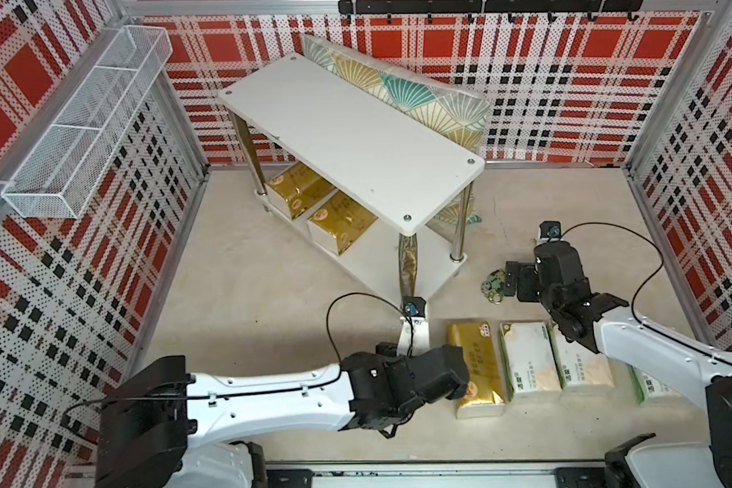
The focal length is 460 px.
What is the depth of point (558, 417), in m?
0.829
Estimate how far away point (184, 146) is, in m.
1.173
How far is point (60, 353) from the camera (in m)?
0.762
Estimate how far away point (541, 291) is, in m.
0.776
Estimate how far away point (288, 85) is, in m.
0.902
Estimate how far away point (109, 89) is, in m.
0.842
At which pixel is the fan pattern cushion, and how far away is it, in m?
(463, 120), 0.811 m
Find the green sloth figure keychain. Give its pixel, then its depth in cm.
(494, 288), 98.1 cm
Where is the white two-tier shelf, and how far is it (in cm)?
(376, 193), 71.7 cm
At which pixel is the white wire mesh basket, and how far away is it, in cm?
(55, 178), 69.8 cm
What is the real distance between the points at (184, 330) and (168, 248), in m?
0.275
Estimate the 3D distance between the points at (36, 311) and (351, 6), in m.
0.752
